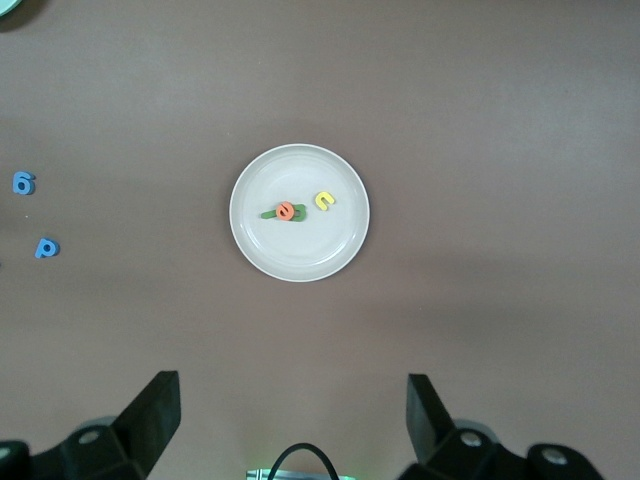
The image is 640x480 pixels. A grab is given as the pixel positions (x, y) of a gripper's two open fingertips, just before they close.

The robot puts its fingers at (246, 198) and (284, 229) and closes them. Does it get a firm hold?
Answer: No

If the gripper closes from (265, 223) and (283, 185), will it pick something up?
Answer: No

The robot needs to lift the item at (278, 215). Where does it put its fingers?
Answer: [[273, 200], [298, 224]]

